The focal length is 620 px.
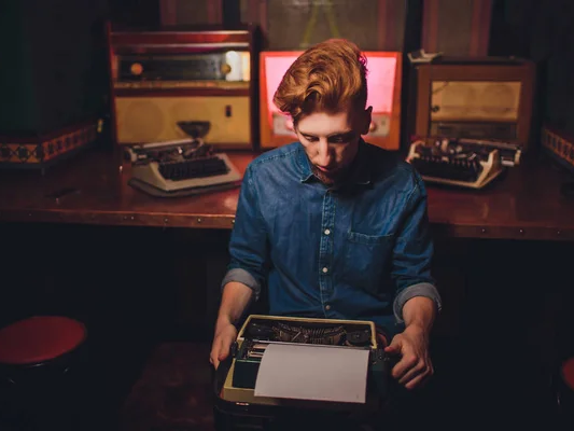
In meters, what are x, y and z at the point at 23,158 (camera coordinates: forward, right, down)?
(3.03, -1.29, -0.28)

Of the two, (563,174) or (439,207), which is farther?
(563,174)

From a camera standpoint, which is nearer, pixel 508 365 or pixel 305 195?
pixel 305 195

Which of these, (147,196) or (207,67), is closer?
(147,196)

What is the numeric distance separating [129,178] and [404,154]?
1.42 metres

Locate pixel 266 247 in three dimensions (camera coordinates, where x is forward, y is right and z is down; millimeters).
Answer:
(2082, -69, 107)

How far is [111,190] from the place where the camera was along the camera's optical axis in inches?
105

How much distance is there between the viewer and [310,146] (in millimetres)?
1754

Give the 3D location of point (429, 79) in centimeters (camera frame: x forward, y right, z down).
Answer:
(316, 73, -70)

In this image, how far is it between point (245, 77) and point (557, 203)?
5.59 feet

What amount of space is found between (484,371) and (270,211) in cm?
176

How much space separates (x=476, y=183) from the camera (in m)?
2.58

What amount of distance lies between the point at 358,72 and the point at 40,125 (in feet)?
6.36

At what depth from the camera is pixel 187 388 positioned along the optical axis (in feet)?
10.0

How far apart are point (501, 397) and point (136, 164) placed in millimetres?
2031

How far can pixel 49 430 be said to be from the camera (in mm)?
2674

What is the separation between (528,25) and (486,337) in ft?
5.75

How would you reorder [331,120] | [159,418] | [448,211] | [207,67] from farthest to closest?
[207,67]
[159,418]
[448,211]
[331,120]

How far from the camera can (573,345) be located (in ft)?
9.43

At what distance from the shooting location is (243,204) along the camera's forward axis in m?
2.05

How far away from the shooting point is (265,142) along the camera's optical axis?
11.1 ft

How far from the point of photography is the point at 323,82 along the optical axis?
1648 mm

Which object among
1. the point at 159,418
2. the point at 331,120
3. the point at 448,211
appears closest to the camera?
the point at 331,120
